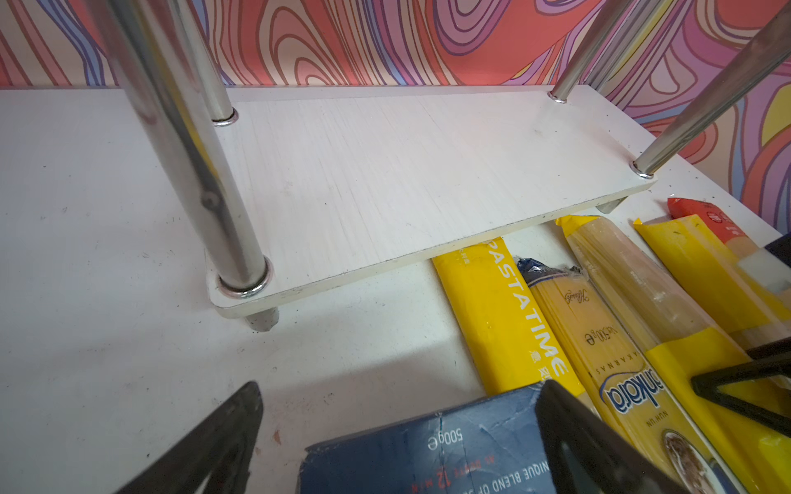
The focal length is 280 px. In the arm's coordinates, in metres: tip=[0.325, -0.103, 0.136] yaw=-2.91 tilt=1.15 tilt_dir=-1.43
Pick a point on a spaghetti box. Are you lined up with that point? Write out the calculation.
Spaghetti box: pixel (471, 448)
Going straight down, the gripper lands at: (373, 426)
Gap right in the picture ≈ 0.049 m
Gap up in the picture ≈ -0.009 m
Picture right, in the arm's axes = (cos(yaw), sin(yaw)) = (cos(-2.91), sin(-2.91)) = (-0.973, -0.230)
Picture up, in the arm's axes = (-sin(yaw), cos(yaw)) = (0.230, -0.973)
Move = gap right × picture right + gap up × picture up = 0.049 × (-0.973, -0.230) + (-0.009) × (0.230, -0.973) = (-0.050, -0.003) m
Goal = tip + move = (0.325, -0.103) + (-0.050, -0.003) = (0.275, -0.106) m
Length of the move = √((-0.050)² + (-0.003)²) = 0.050 m
Lined up (within 0.02 m)? 0.050 ≥ 0.02, so no
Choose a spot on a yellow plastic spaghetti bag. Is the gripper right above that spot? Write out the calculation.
Yellow plastic spaghetti bag: pixel (520, 357)
Going straight down, the gripper lands at: (373, 426)
Gap right in the picture ≈ 0.121 m
Gap up in the picture ≈ 0.051 m
Picture right, in the arm's axes = (cos(yaw), sin(yaw)) = (cos(-2.91), sin(-2.91)) = (-0.973, -0.230)
Picture up, in the arm's axes = (-sin(yaw), cos(yaw)) = (0.230, -0.973)
Move = gap right × picture right + gap up × picture up = 0.121 × (-0.973, -0.230) + 0.051 × (0.230, -0.973) = (-0.106, -0.077) m
Goal = tip + move = (0.325, -0.103) + (-0.106, -0.077) = (0.219, -0.180) m
Length of the move = √((-0.106)² + (-0.077)²) = 0.131 m
Lined up (within 0.02 m)? 0.131 ≥ 0.02, so no
